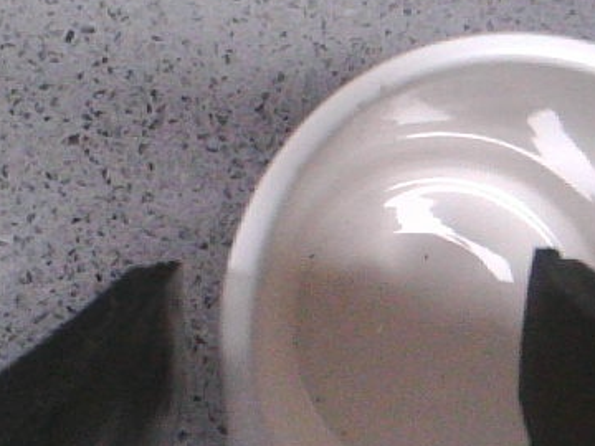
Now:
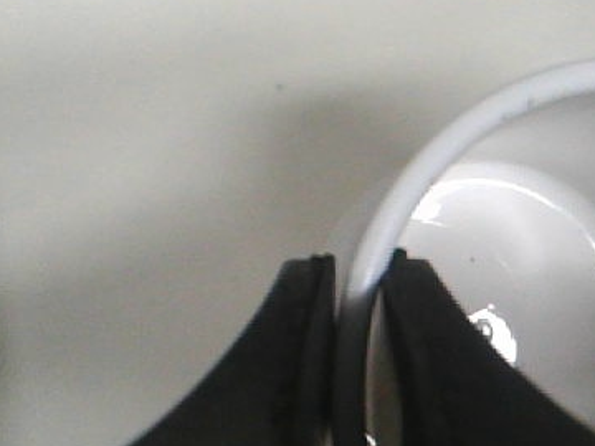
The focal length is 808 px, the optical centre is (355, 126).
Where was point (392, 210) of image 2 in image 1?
moved
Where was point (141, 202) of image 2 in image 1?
out of view
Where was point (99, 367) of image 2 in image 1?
out of view
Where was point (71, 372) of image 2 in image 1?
out of view
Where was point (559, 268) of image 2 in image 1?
out of view
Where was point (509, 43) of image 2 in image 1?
out of view
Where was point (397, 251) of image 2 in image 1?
on the gripper
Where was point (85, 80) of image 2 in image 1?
out of view
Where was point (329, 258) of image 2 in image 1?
on the gripper
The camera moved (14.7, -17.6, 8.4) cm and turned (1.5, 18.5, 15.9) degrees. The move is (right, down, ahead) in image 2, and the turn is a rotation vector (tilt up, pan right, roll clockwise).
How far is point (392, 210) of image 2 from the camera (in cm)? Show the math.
Same point in image 1: it moved, so can't triangulate
Depth by eye ≈ 11.6 cm
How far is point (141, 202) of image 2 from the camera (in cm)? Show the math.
Same point in image 1: out of view, so can't triangulate
Depth by eye ≈ 22.4 cm
